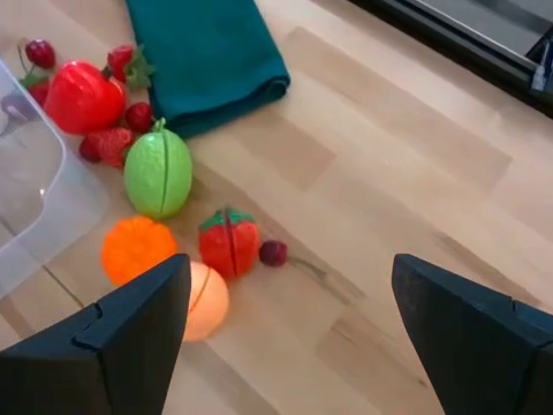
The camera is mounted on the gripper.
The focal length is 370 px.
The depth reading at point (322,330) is 26.6 cm.
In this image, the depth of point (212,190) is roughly 30.2 cm.
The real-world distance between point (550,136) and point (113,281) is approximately 35.9 cm.
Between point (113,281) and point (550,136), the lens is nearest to point (113,281).
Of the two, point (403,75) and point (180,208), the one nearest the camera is point (180,208).
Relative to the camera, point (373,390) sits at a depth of 25.2 cm.
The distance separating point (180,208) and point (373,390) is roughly 18.5 cm.
